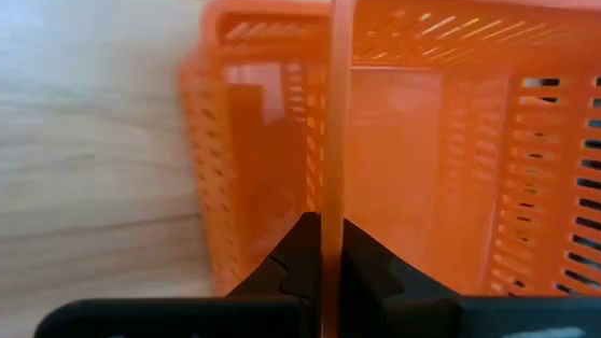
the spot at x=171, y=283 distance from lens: 6.4 inches.
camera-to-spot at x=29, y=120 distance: 4.7 inches.
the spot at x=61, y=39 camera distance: 4.9 inches.
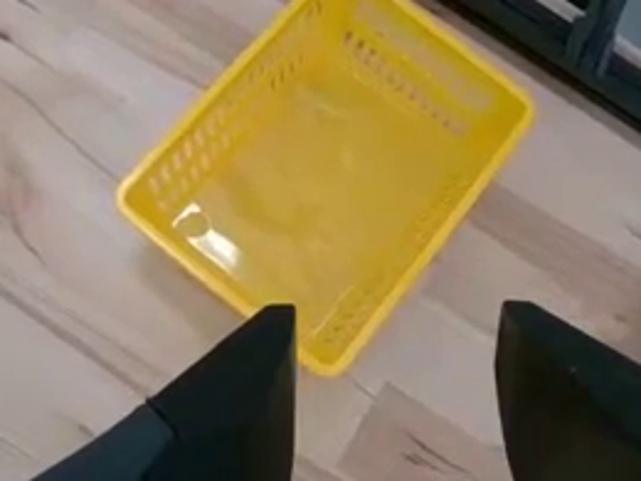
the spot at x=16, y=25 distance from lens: 15.2 inches.
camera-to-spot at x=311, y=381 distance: 14.4 inches.
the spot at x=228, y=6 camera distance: 15.9 inches.
